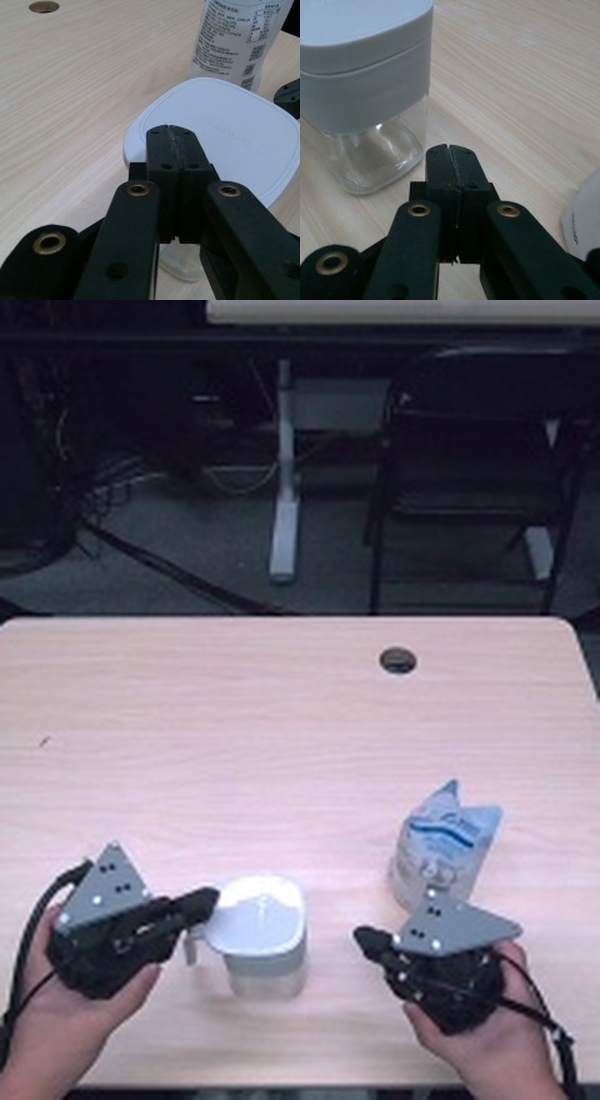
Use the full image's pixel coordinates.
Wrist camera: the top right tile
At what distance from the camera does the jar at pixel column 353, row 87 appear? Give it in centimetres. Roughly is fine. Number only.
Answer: 11
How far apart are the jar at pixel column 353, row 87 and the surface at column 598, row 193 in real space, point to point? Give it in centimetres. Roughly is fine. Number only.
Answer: 13
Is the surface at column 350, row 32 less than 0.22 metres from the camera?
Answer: Yep.
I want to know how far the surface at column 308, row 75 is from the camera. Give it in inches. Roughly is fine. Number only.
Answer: 4
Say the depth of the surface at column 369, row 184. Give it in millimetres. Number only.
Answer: 184
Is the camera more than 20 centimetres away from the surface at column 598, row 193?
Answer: Nope.
